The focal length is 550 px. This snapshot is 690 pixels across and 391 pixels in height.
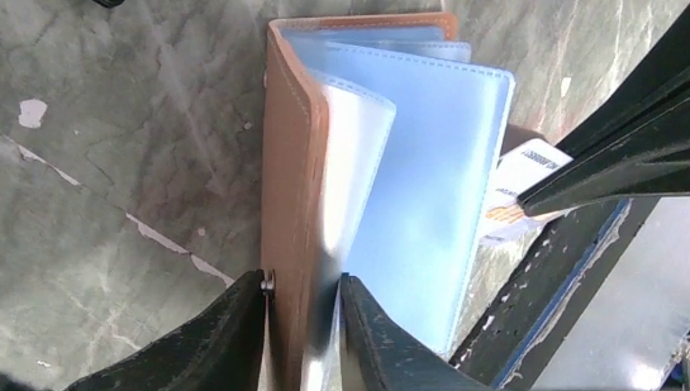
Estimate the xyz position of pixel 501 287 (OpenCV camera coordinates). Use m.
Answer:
(0.092, 0.055, 0.323)

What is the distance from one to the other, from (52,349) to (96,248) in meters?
0.03

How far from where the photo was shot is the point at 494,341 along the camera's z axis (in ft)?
1.11

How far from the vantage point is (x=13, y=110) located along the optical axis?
0.411 ft

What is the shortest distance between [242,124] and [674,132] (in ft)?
0.39

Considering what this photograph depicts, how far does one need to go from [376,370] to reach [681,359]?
87.5cm

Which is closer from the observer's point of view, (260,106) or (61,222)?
(61,222)

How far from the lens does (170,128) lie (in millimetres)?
153

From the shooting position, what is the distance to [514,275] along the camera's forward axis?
32.8cm

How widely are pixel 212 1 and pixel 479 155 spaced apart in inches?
3.29

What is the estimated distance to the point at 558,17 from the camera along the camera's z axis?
10.11 inches

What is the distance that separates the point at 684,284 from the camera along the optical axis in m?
0.60

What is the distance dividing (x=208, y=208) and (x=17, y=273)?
0.06m

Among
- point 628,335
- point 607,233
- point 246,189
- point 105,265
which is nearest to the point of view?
point 105,265

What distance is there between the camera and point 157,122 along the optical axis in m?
0.15

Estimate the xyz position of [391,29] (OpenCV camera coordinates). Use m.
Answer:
(0.015, -0.054, 0.183)

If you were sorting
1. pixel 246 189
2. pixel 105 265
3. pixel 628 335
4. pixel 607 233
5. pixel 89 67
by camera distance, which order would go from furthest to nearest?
pixel 628 335 > pixel 607 233 > pixel 246 189 > pixel 105 265 > pixel 89 67

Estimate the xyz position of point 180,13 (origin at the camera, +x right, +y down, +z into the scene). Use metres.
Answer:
(-0.043, -0.048, 0.143)

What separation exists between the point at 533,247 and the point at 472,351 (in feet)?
0.24

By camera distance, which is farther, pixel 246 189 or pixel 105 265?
pixel 246 189

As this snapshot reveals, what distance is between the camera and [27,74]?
125 mm

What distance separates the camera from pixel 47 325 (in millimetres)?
149

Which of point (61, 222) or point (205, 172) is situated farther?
point (205, 172)
